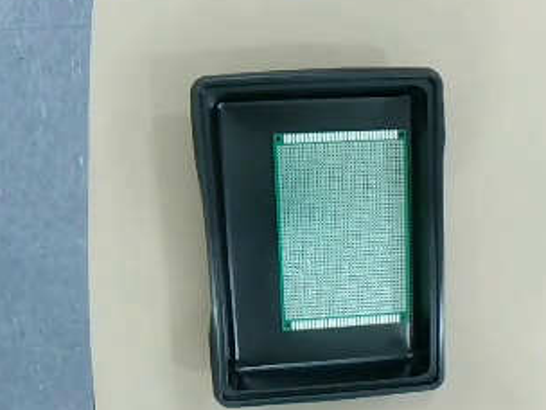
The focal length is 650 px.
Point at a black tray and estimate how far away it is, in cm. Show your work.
Location: (266, 362)
Edge pixels: (314, 71), (337, 397)
Size in pixels = sqrt((337 - 314)^2 + (397 - 71)^2) = 327 px
Real size: about 18.9 cm
Distance = focal length * real size / size in pixels = 650 * 18.9 / 327 = 37.6 cm
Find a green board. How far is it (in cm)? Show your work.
Location: (342, 182)
Edge pixels: (339, 131), (347, 325)
Size in pixels = sqrt((347 - 339)^2 + (325 - 131)^2) = 194 px
Real size: about 11.9 cm
Distance = focal length * real size / size in pixels = 650 * 11.9 / 194 = 39.9 cm
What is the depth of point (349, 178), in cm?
38.1
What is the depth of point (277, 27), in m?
0.364
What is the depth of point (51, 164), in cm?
121.6
